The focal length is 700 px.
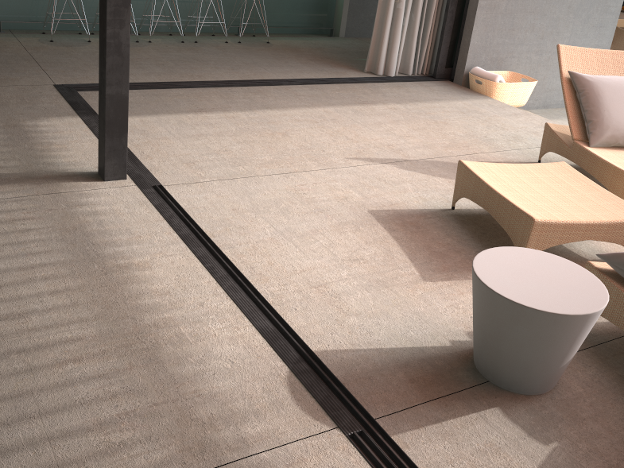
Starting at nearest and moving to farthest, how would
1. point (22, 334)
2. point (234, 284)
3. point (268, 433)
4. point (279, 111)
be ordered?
point (268, 433) → point (22, 334) → point (234, 284) → point (279, 111)

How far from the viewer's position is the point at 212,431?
2176 mm

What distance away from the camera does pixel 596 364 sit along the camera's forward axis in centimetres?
279

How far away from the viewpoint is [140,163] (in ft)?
13.2

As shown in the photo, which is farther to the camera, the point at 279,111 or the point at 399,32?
the point at 399,32

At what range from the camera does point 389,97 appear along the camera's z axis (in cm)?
619

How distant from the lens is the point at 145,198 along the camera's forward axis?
11.9 feet

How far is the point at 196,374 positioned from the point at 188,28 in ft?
19.7

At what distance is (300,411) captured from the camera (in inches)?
90.7

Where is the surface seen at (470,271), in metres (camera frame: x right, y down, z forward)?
(0.75, 0.18, 3.36)

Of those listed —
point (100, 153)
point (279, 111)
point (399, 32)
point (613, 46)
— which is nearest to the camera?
point (100, 153)

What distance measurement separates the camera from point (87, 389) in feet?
7.45

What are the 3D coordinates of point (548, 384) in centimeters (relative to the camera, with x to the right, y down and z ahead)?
(84, 53, 254)

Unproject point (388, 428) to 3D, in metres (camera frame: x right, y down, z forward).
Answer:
(0.25, 0.62, 2.31)

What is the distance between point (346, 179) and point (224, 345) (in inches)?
74.8

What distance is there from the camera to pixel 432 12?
680cm

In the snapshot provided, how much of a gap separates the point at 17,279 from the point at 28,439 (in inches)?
35.9

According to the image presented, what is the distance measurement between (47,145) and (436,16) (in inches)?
169

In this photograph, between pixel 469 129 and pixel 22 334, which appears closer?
pixel 22 334

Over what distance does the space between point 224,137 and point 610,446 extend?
3105mm

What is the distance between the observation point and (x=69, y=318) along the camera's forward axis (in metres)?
2.60

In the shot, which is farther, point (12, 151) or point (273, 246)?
point (12, 151)

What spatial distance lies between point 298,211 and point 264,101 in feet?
6.90
